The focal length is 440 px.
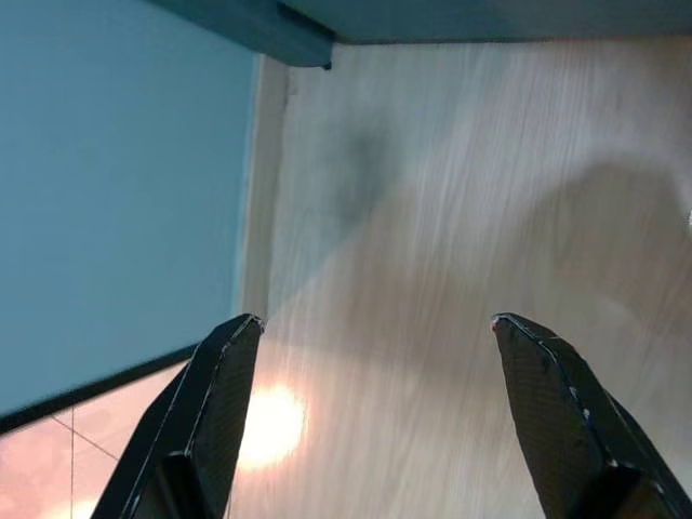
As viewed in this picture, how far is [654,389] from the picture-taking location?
467 mm

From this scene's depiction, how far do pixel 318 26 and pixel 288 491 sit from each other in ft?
2.40

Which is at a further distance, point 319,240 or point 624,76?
point 319,240

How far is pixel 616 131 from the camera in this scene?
481 millimetres

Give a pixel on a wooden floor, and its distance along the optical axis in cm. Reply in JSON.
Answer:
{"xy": [454, 216], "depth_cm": 57.7}

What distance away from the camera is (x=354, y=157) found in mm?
649

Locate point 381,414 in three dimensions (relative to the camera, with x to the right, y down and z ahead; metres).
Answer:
(0.045, 0.232, 0.644)

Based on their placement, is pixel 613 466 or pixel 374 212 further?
pixel 374 212

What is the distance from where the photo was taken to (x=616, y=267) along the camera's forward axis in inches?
19.09

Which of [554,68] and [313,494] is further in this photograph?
[313,494]

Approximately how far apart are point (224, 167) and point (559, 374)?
2.033 feet

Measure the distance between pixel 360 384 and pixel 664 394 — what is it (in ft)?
1.24

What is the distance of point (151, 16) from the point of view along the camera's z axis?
1.612 feet

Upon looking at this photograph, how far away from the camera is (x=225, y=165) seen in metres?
0.64

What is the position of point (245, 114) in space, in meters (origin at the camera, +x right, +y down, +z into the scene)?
(-0.153, -0.210, 0.646)

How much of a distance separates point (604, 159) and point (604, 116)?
4.8cm

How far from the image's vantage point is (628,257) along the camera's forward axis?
47.9 centimetres

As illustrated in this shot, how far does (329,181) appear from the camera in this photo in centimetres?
67.4
